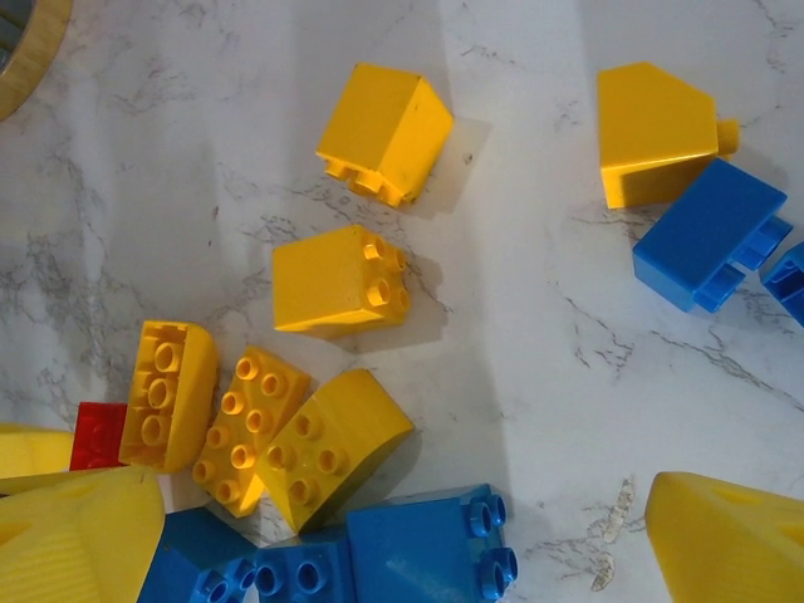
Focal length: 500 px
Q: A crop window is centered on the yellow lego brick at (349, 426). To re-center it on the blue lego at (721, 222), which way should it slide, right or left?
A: right
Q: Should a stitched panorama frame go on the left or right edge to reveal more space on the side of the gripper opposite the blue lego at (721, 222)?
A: left
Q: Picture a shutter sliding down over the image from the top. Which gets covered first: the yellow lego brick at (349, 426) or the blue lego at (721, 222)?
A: the blue lego
